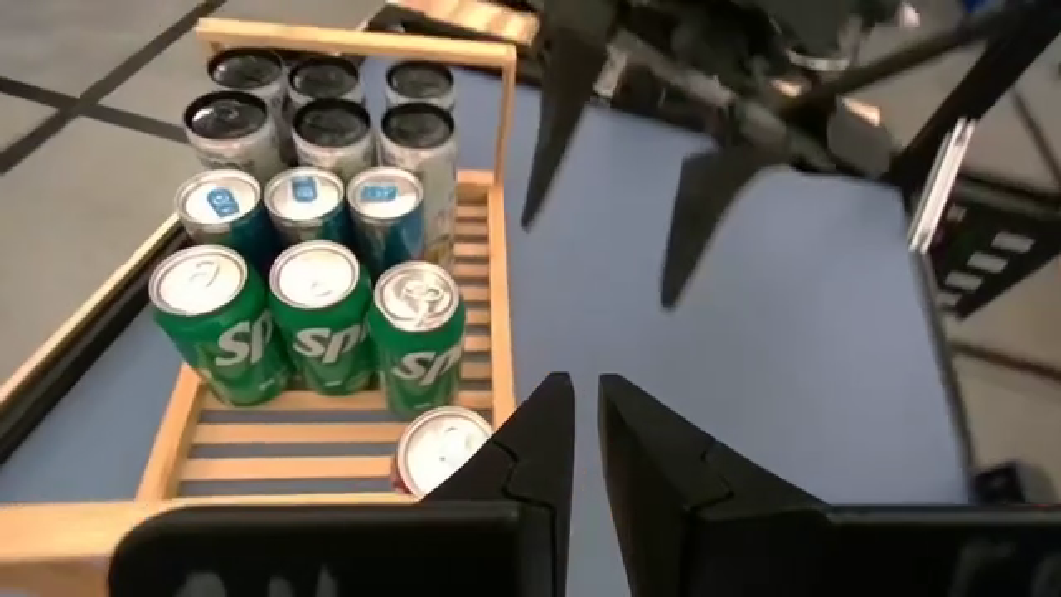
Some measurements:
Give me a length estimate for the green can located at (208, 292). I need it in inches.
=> 4.9
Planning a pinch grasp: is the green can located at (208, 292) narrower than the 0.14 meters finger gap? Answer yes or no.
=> Yes
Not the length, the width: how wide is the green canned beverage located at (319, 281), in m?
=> 0.053
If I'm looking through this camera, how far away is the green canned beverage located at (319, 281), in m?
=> 0.341
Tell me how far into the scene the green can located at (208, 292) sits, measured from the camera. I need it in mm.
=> 329
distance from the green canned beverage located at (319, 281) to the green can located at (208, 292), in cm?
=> 6.6
